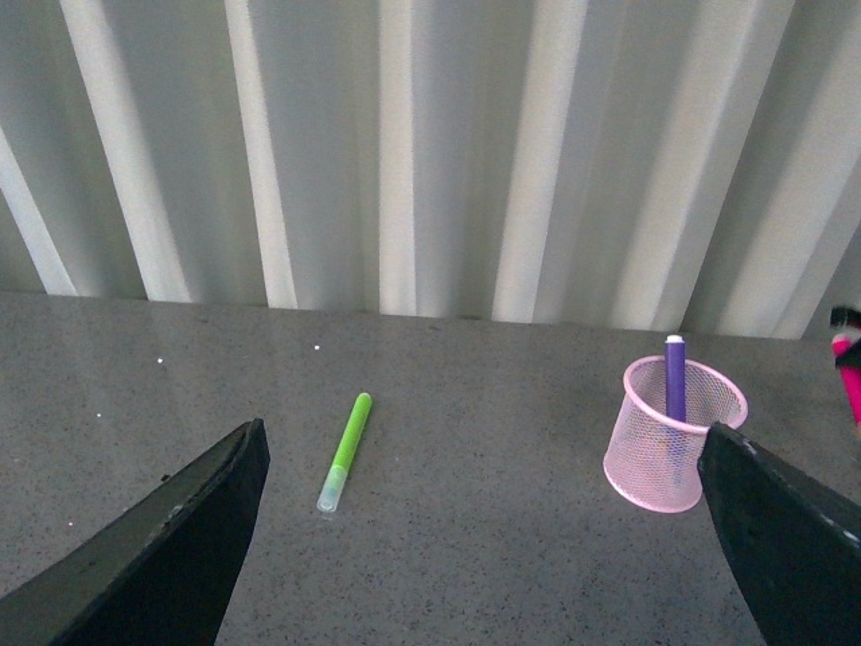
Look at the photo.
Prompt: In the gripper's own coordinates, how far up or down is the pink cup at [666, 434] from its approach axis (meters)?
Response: 0.191m down.

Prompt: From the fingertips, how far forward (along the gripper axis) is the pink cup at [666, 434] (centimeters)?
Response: Approximately 22.2cm.

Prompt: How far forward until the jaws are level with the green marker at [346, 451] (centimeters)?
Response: Approximately 27.3cm.

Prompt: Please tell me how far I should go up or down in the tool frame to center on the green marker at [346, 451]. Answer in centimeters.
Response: 25.4cm down.

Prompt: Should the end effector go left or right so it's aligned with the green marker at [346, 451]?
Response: Left.

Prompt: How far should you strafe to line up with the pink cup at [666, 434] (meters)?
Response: 0.164m to the right.

